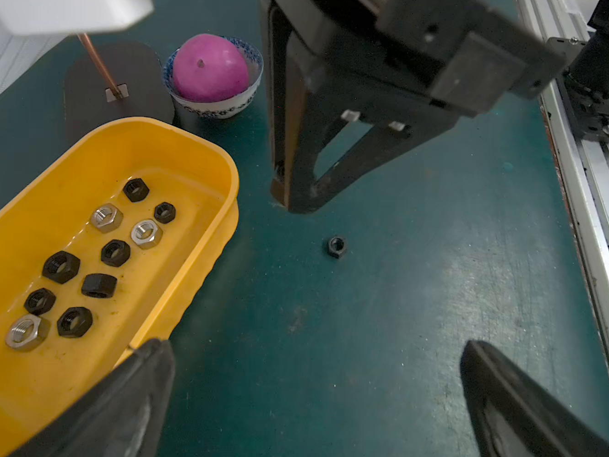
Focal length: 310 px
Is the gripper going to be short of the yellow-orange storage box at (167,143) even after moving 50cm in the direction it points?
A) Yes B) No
B
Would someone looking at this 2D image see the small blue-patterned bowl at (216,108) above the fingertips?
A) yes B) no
A
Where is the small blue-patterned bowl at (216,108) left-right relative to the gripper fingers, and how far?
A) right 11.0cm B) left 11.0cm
B
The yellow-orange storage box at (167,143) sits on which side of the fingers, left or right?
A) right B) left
B
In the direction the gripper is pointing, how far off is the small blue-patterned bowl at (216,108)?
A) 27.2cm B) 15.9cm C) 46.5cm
A
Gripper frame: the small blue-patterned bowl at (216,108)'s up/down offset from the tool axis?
up 0.6cm
